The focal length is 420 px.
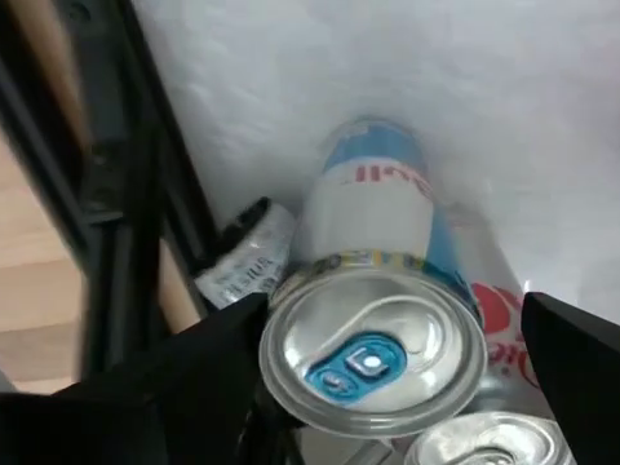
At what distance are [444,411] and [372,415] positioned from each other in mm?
18

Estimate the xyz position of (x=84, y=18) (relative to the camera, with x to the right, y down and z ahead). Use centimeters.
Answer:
(-8.6, -8.2, 17.0)

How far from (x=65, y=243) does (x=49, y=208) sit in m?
0.02

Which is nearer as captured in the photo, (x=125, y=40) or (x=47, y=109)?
(x=125, y=40)

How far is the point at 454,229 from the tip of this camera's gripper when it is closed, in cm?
10.1

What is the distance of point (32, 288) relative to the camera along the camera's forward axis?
0.28 m

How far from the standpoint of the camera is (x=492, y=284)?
15.0 centimetres

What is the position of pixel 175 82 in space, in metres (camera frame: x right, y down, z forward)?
(-0.062, -0.070, 0.201)

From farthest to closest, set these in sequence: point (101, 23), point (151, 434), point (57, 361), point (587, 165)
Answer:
point (57, 361) → point (587, 165) → point (101, 23) → point (151, 434)

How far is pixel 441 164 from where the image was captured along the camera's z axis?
8.12 inches

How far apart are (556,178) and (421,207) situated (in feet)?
0.42

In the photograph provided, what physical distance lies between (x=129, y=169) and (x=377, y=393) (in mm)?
132

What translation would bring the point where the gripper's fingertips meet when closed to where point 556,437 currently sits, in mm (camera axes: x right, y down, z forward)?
(49, 39, 4)

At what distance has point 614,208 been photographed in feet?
0.67

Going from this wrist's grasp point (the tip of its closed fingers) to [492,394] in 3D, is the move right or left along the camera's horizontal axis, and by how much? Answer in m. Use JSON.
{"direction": "right", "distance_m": 0.031}

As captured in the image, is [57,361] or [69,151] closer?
[69,151]

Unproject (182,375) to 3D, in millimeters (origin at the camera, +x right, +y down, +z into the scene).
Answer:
(-20, 22, 67)

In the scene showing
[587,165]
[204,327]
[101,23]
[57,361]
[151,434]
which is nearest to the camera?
[151,434]

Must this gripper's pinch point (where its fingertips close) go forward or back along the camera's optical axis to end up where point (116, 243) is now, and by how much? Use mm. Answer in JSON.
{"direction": "forward", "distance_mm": 58}

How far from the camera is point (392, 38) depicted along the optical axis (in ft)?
0.59

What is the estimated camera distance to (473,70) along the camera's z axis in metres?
0.18

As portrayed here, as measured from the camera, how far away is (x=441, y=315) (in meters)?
0.09

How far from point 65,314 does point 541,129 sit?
301mm

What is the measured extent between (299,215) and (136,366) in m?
0.16

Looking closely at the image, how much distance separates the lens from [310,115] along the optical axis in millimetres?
202

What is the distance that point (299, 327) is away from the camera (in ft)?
0.32

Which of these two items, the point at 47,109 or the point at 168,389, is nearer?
the point at 168,389
